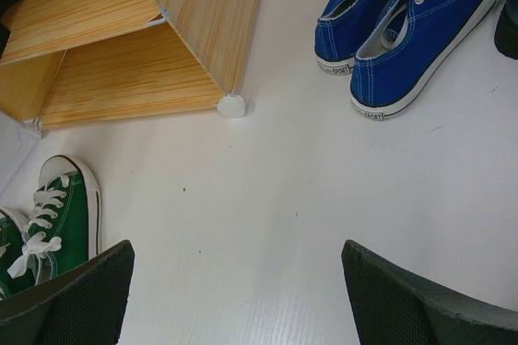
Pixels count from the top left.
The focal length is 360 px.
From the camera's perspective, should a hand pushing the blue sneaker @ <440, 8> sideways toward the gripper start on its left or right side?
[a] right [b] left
[a] right
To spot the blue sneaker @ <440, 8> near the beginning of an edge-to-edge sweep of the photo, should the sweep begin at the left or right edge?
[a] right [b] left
[a] right
